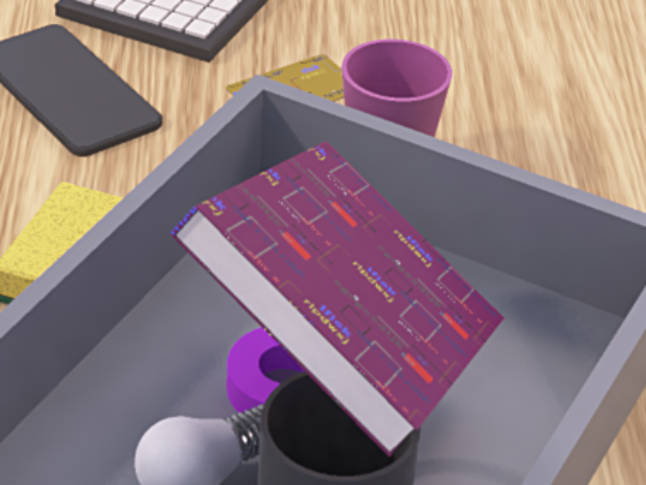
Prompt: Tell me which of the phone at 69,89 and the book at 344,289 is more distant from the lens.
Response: the phone

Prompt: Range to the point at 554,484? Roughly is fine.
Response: 84 cm

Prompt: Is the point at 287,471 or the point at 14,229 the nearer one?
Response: the point at 287,471

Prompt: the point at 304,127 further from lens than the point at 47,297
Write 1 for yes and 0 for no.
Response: 1

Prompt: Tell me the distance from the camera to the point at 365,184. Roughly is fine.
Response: 96 cm

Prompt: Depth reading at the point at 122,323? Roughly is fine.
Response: 101 cm

